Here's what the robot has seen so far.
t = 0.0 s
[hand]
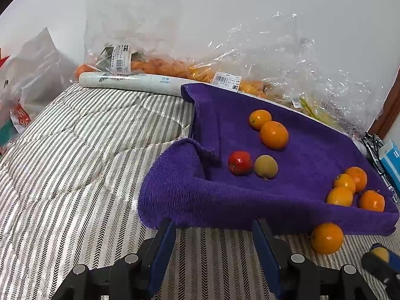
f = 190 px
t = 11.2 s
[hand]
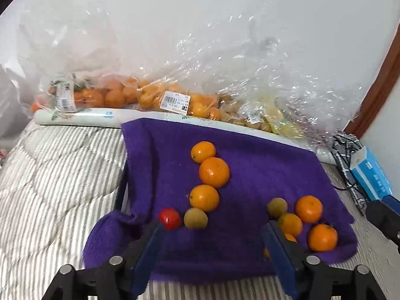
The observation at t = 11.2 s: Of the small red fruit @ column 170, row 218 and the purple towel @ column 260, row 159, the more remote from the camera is the purple towel.
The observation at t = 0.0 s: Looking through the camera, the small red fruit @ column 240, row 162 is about 17.8 centimetres away.
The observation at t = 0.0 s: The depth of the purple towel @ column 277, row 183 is 19.9 centimetres.
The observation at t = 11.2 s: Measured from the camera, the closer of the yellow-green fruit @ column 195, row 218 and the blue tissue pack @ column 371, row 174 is the yellow-green fruit.
